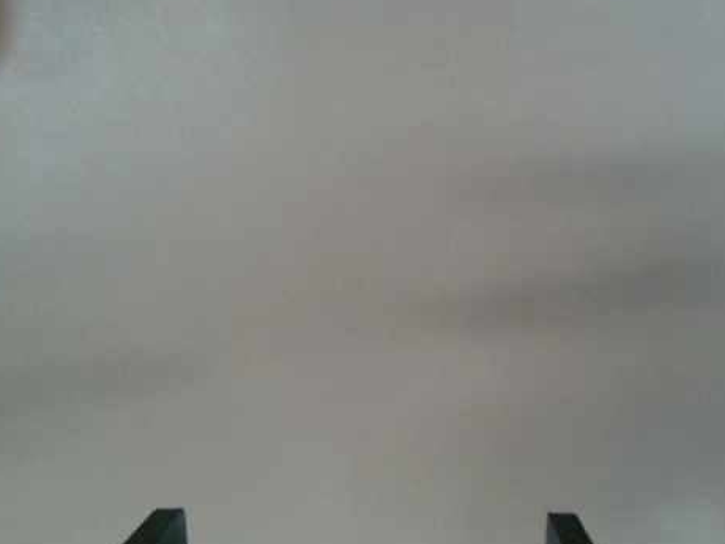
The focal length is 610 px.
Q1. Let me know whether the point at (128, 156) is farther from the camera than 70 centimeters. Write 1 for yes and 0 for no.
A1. 0

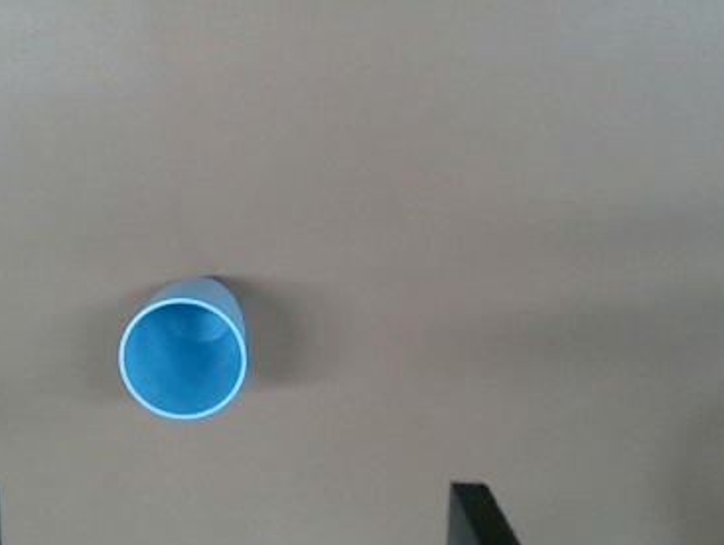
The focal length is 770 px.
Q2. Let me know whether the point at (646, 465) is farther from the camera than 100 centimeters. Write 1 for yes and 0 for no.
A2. 0

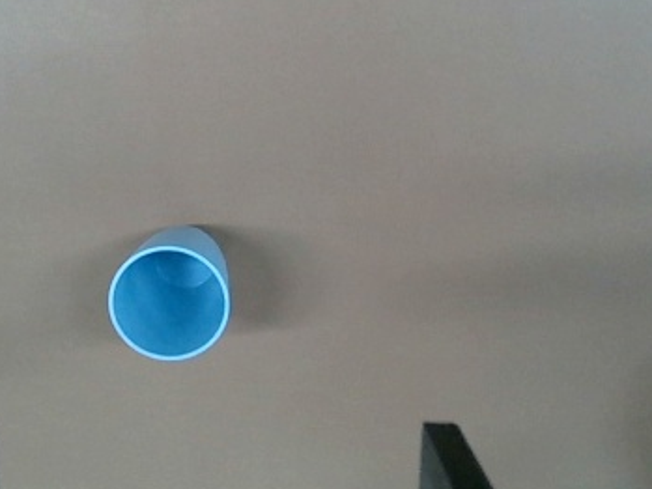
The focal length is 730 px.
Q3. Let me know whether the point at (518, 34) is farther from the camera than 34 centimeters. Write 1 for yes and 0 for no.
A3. 1

